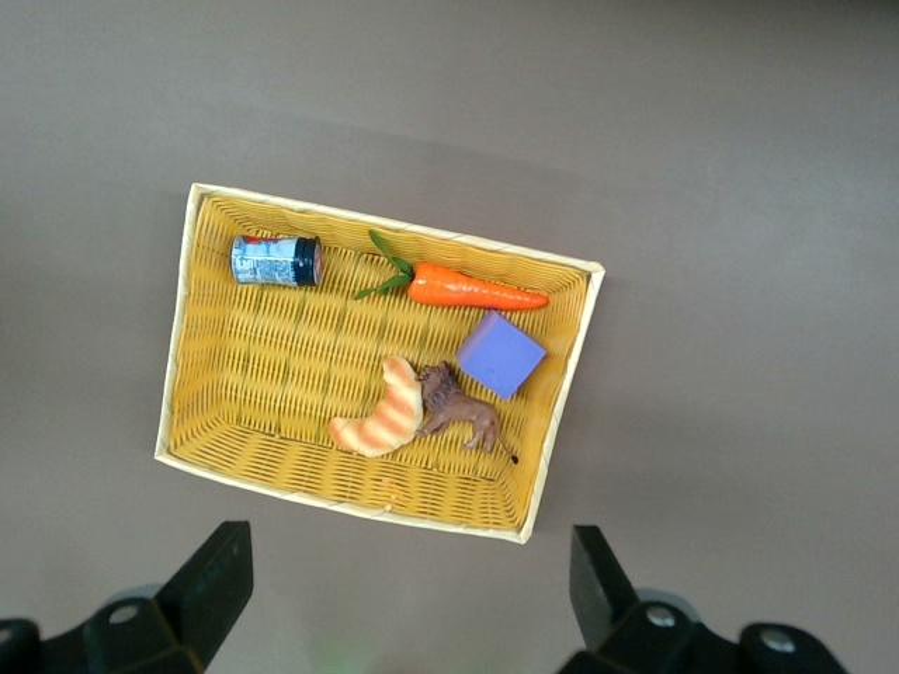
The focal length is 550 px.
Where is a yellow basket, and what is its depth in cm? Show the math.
Location: (183, 351)
Opposite edges: (174, 327), (562, 406)
Span in the image = √((562 − 174)² + (406 − 327)²) = 396 px
True span ≈ 38.1 cm
Distance = focal length × true span / span in the image = 550 × 38.1 / 396 = 52.9 cm
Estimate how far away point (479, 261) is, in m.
0.529
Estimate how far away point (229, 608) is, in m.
0.134
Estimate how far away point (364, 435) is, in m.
0.568
